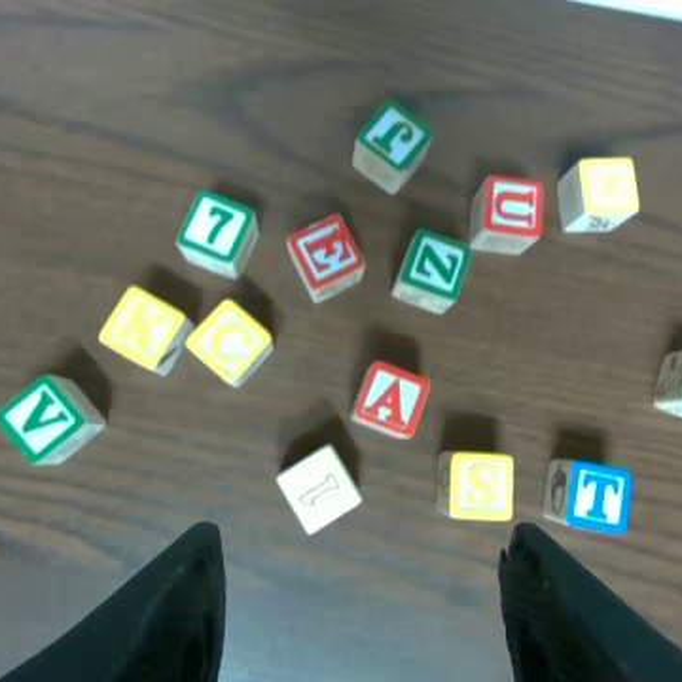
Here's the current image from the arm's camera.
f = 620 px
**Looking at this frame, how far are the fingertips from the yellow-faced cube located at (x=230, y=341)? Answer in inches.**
8.1

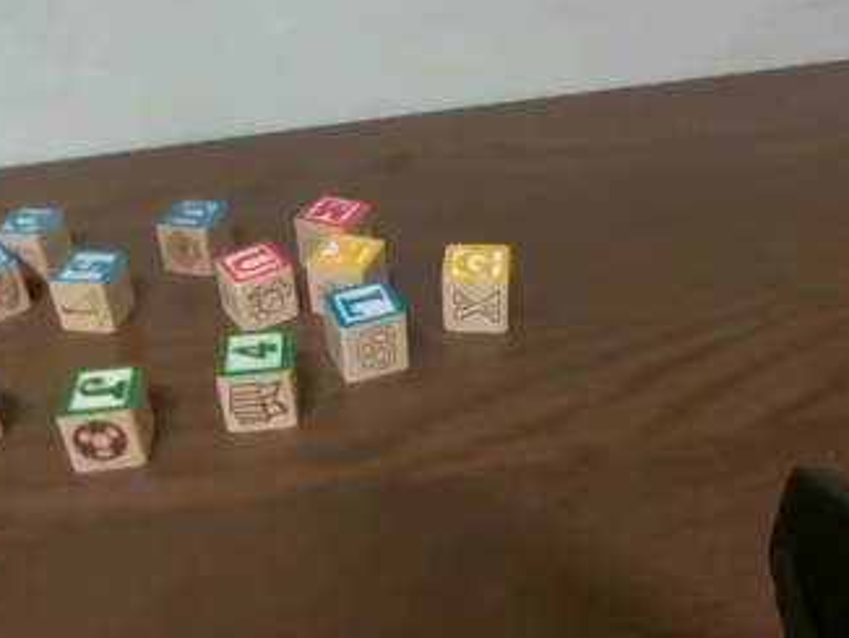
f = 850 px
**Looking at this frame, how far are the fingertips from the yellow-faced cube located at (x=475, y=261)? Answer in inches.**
12.2

